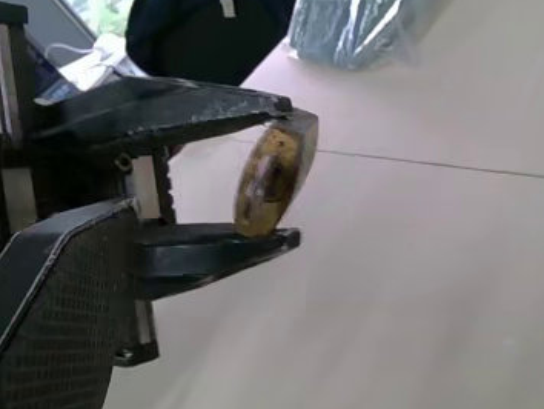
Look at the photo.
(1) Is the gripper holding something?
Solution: Yes, it is.
(2) Now determine: the point at 28,116 or the point near 272,176, which is farther from the camera?
Solution: the point at 28,116
(3) which of the point at 391,365 and the point at 243,369 does the camera see from farther away
Solution: the point at 243,369
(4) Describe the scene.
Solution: A black two-fingered gripper reaches in from the left, holding a small brownish-yellow and grey object between its fingertips. Below is a pale, smooth surface with a thin dark line across it. Near the top are a dark item, a white cable and something wrapped in clear plastic.
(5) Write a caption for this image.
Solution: A black gripper pinches a small brownish-yellow and grey object above a pale surface.
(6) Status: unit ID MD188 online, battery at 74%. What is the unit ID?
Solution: The unit ID is MD188.
